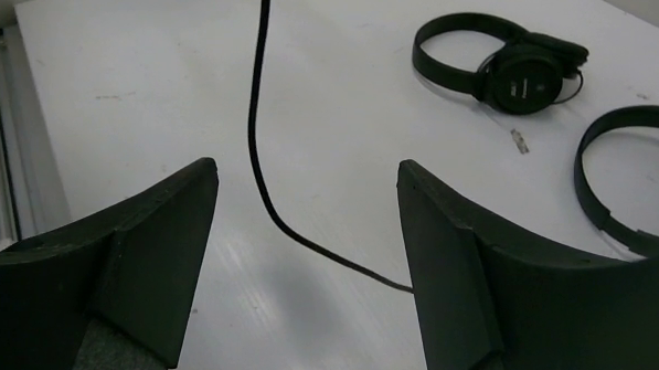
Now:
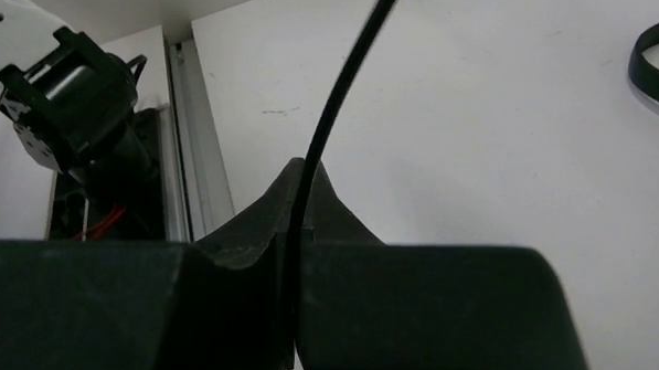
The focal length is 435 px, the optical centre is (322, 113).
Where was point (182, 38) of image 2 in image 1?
[4, 23]
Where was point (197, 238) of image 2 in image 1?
[24, 224]
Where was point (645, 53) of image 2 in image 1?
[423, 44]
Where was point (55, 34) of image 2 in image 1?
moved
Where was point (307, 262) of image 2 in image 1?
on the gripper
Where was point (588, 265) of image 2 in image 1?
[370, 208]
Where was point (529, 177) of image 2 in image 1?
[333, 144]
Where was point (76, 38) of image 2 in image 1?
moved
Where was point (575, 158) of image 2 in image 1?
[369, 127]
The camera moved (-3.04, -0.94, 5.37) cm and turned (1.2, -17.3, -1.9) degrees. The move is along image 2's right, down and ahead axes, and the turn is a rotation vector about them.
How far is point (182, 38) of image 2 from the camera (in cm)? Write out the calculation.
Match in image 1: (4, 23)
Lens distortion: small
Corrected for the turn = (4, 23) rotated by (-1.2, 17.3, 1.9) degrees = (176, 38)
Parallax in x = 176 − 182 = -6 px, too small to triangulate
Depth by eye ≈ 63.7 cm
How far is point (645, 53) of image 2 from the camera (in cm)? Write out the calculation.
Match in image 1: (423, 44)
Lens distortion: small
Corrected for the turn = (423, 44) rotated by (-1.2, 17.3, 1.9) degrees = (579, 51)
Parallax in x = 579 − 645 = -66 px
Pixels from centre = 579 − 322 = 257 px
Depth = (focal length × move right − pixels from centre × move ahead) / parallax = (435 × (-3.04) − 257 × 5.37) / (-66) = (-1322.4 − 1380.09) / (-66) = -2702.49 / (-66) = 40.9 cm
